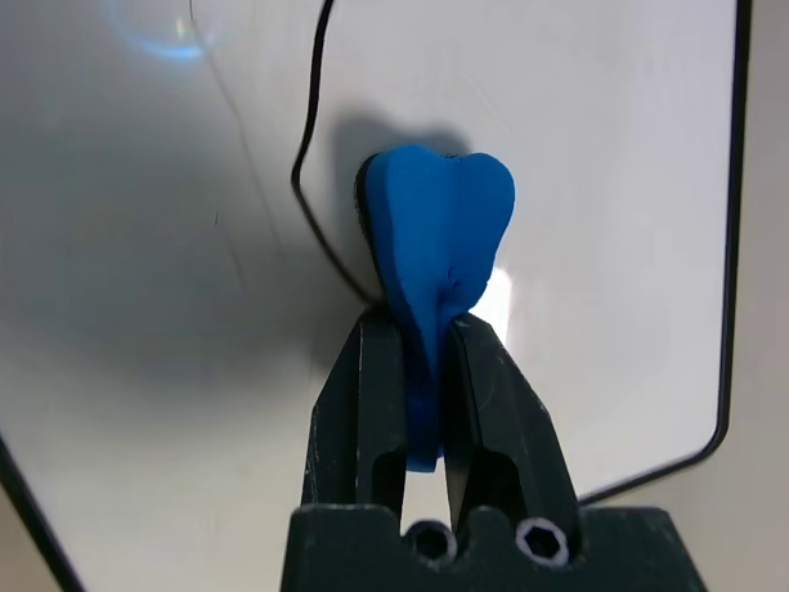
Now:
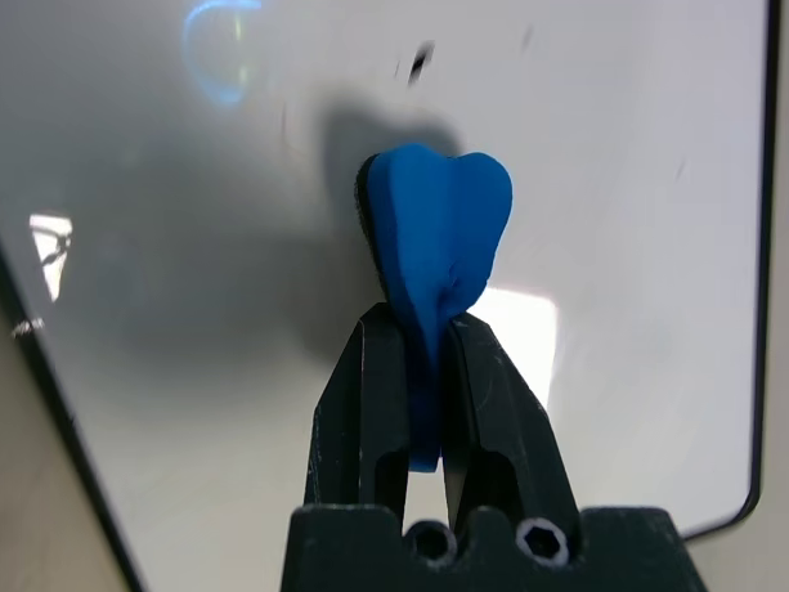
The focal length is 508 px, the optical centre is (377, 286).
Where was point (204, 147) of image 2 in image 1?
[85, 63]
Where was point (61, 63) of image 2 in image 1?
out of view
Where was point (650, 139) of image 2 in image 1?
[590, 62]
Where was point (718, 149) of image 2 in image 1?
[665, 76]
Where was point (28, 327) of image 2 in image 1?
out of view
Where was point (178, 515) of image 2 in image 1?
[87, 475]
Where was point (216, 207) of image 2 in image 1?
[105, 133]
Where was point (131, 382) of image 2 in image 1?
[22, 331]
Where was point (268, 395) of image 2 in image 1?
[179, 344]
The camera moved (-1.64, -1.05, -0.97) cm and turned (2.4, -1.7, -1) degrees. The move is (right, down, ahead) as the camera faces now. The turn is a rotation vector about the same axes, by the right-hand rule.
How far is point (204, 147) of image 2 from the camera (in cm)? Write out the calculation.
Same point in image 1: (85, 63)
Lens distortion: small
Without the rotation = (85, 63) rotated by (-2.4, 1.7, 1) degrees = (113, 87)
Parallax in x = 113 - 204 = -91 px
Pixels from centre = 113 - 377 = -264 px
Depth = (focal length * move right - pixels from centre * move ahead) / parallax = (508 * (-1.64) - (-264) * (-0.97)) / (-91) = (-833.12 - 256.08) / (-91) = -1089.2 / (-91) = 12.0 cm
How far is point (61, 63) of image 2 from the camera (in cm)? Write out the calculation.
Same point in image 1: out of view, so can't triangulate
Depth by eye: about 10.7 cm
